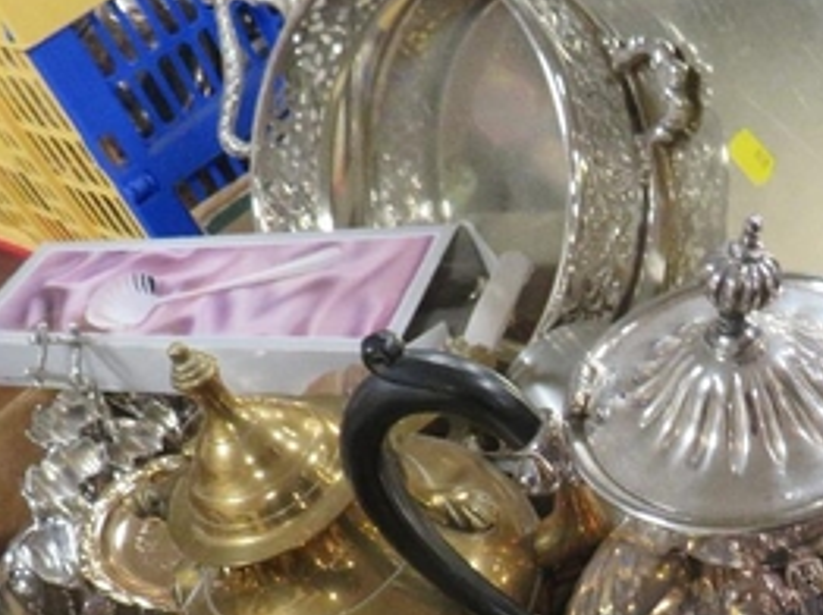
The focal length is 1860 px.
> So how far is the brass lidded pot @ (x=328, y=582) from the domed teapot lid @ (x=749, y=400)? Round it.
6in
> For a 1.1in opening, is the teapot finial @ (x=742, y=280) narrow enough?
Yes
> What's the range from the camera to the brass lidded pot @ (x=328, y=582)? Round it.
21in
